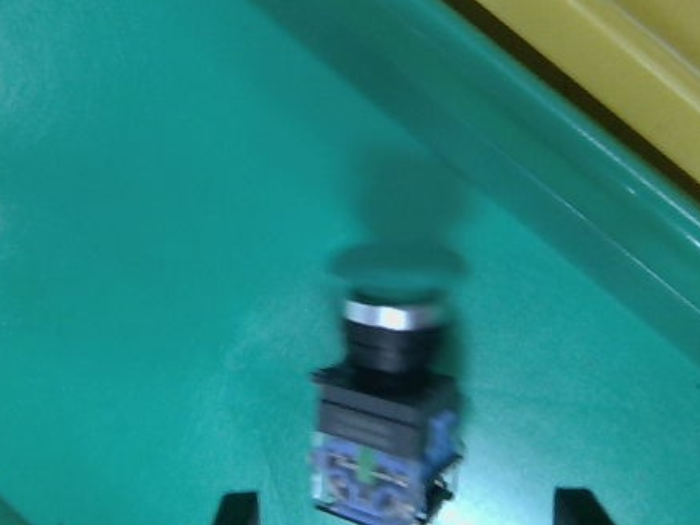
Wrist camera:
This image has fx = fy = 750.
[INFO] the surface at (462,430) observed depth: 23.9 centimetres
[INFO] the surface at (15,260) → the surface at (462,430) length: 16.2 centimetres
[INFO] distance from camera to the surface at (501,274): 22.7 centimetres
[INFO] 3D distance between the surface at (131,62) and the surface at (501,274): 13.5 centimetres
